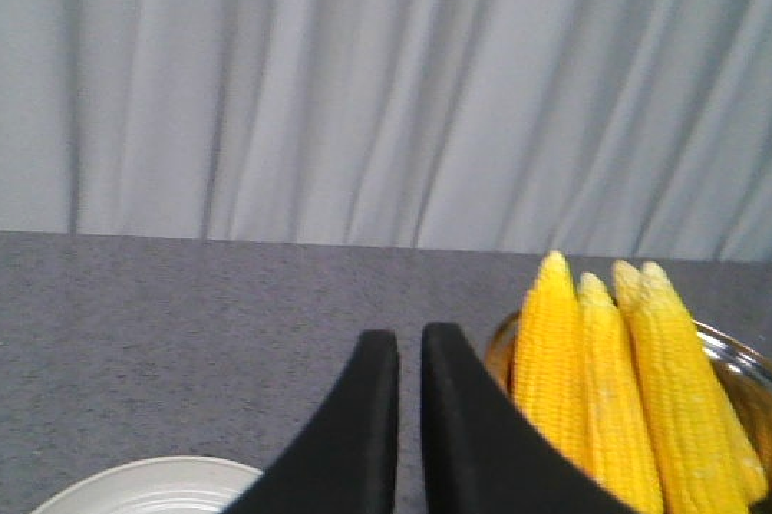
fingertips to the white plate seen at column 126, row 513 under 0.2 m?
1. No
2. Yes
1. No
